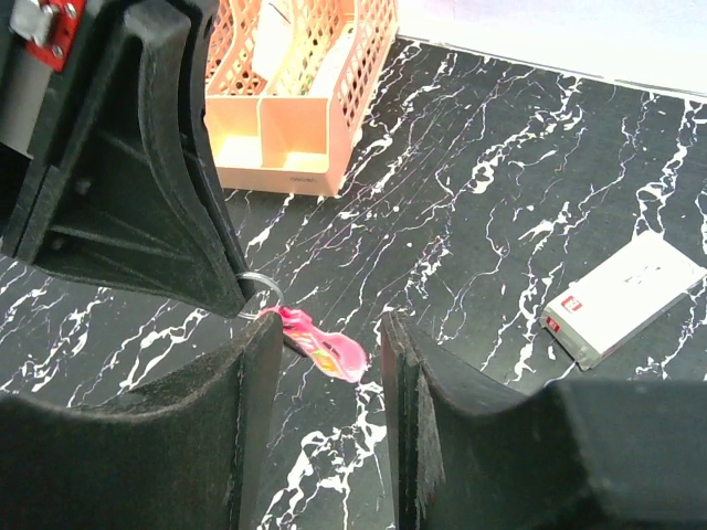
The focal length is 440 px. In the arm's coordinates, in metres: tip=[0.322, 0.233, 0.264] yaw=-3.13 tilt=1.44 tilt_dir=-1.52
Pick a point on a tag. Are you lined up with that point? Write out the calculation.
Tag: pixel (328, 346)
Spot straight below the gripper: (414, 443)
Error right in the image ≈ -0.021 m
Error up in the image ≈ 0.018 m
Image right, in the arm's axes = (cos(yaw), sin(yaw)) = (cos(-3.13), sin(-3.13)) = (-1.000, -0.012)
Image up, in the arm's axes = (-sin(yaw), cos(yaw)) = (0.012, -1.000)
Move = error right · image right + error up · image up = -0.021 · (-1.000, -0.012) + 0.018 · (0.012, -1.000) = (0.021, -0.018) m
New position = tip + move = (0.322, 0.233) + (0.021, -0.018) = (0.343, 0.215) m
Length of the move = √(0.021² + (-0.018)²) = 0.028 m
Lined up (within 0.02 m)? 0.028 ≥ 0.02, so no
